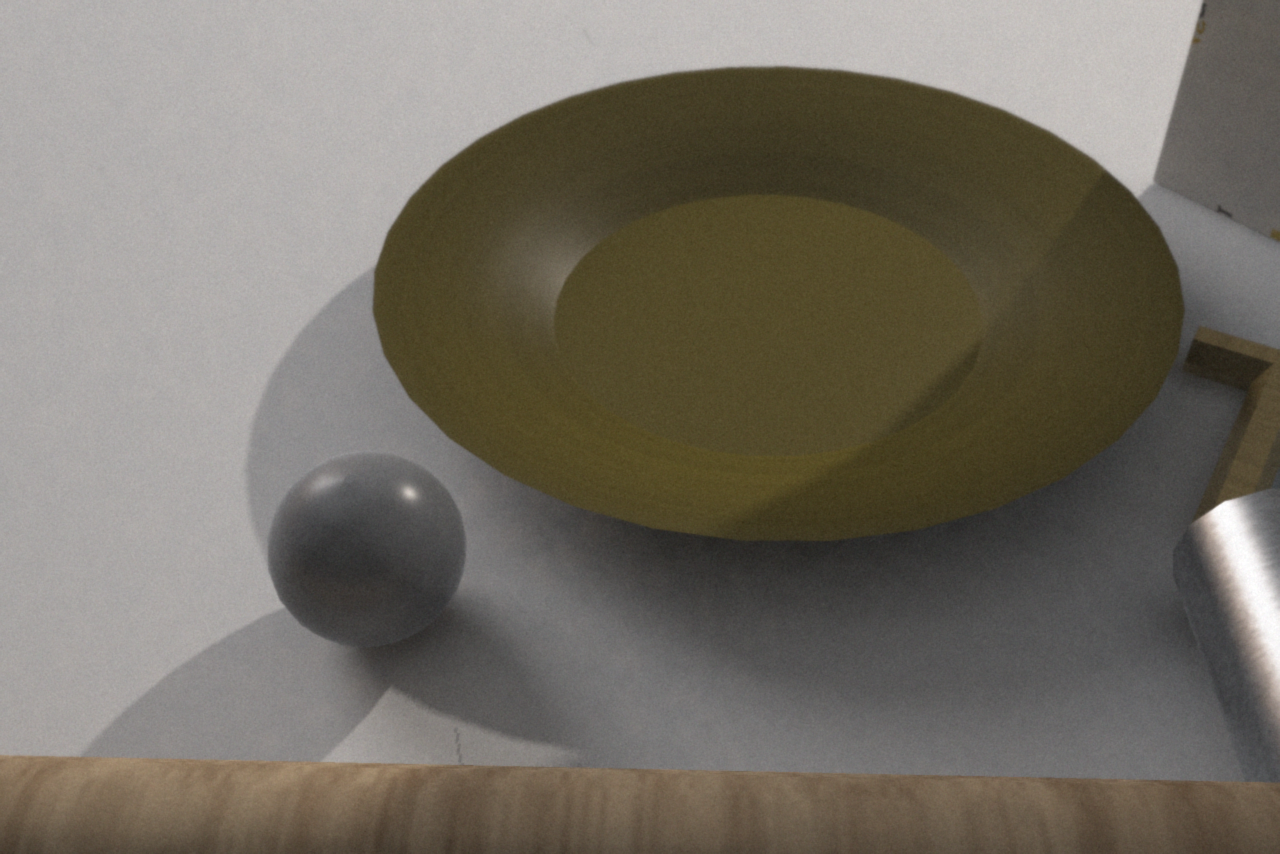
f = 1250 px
[request] Could you figure out which of the plate at (778, 303) and the ball at (366, 548) is farther away?
[reply] That would be the plate.
[request] What's the camera depth reading for the point at (1245, 325)? No need to be exact.
[reply] Its depth is about 25 cm.
[request] From where this photo was taken, how far away is the point at (1162, 561)? No need to be exact.
[reply] Roughly 21 cm.
[request] Please give distance of the ball at (366, 548) from the plate at (778, 303). No need to be exact.
[reply] They're about 11 cm apart.
[request] Work out whether the point at (1257, 334) or the point at (320, 598) is the more distant one.
[reply] My answer is the point at (1257, 334).
